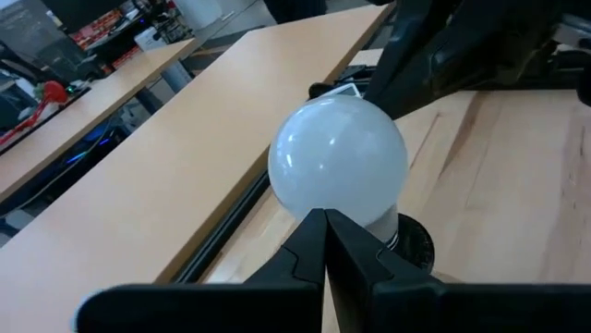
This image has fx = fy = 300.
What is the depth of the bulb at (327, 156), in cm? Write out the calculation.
Actual span ≈ 5.9 cm
Endpoints: (273, 140), (405, 179)
Span in pixels = √((405 − 273)² + (179 − 140)²) = 138 px
Distance = focal length × actual span / span in pixels = 300 × 5.9 / 138 = 12.8 cm
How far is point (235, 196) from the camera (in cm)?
62.9
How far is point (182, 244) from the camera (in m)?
0.57
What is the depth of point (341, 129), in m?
0.12
